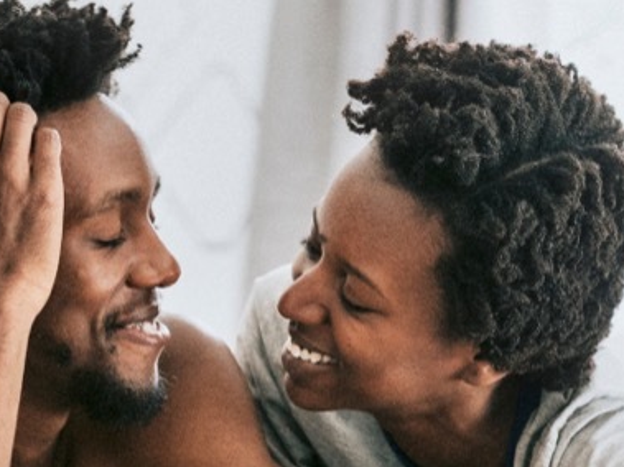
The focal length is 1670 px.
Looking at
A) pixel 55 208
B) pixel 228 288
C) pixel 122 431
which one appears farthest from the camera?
pixel 228 288

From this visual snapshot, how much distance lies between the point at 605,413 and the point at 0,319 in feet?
1.91

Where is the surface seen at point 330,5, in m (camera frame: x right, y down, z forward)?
(0.04, -0.45, 3.37)

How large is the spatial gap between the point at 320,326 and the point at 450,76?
0.26 meters

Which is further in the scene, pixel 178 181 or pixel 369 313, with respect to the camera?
pixel 178 181

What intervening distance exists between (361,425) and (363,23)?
160 cm

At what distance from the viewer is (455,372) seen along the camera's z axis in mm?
1594

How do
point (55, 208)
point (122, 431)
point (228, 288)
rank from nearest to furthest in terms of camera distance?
point (55, 208), point (122, 431), point (228, 288)

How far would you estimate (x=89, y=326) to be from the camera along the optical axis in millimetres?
1539

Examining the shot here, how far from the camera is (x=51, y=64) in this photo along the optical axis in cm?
158

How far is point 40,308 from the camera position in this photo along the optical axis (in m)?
1.39

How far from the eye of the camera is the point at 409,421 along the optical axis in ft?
5.35

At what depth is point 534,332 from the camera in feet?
5.09

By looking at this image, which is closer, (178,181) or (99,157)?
(99,157)

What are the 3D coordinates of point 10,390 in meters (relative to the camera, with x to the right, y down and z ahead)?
(-0.22, 0.12, 1.30)

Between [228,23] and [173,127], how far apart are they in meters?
0.24

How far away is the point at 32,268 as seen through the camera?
4.39 ft

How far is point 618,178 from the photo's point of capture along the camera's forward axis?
156cm

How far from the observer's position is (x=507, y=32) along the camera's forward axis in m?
3.43

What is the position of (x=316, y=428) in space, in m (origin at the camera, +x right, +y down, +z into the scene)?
(0.01, 0.20, 1.72)

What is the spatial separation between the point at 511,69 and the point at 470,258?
0.60 feet

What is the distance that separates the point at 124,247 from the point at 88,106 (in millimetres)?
146

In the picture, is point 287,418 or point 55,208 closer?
point 55,208
